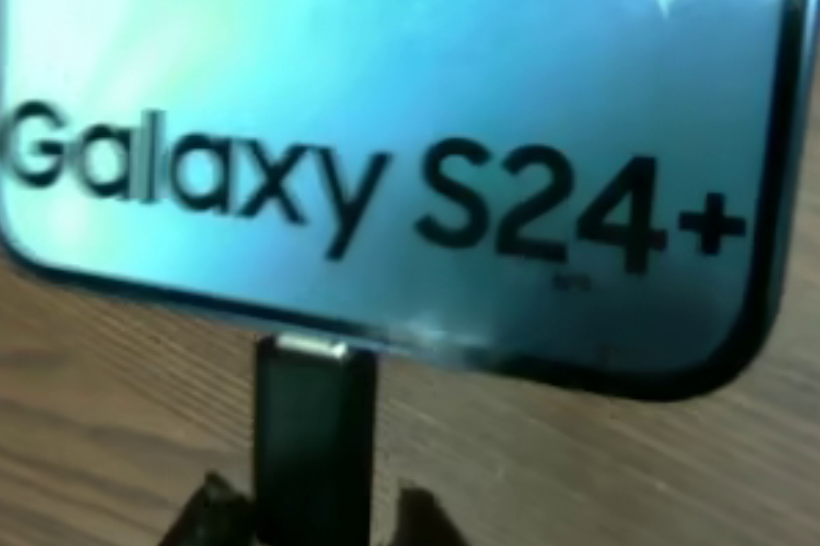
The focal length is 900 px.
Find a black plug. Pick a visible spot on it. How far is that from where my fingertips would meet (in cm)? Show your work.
Where the fingertips would meet: pixel (335, 534), depth ≈ 9.5 cm
Black plug: pixel (310, 373), depth ≈ 8.4 cm
Forward = object depth − fingertip depth = 8.4 − 9.5 = -1.1 cm
Right of the fingertips ≈ -0.2 cm
Down from the fingertips ≈ -1.9 cm
Total distance = √(forward² + right² + down²) = √((-1.1)² + (-0.2)² + (-1.9)²) = 2.2 cm
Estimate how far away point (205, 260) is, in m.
0.081
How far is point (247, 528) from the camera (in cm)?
8.3
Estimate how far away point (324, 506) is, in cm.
8.4
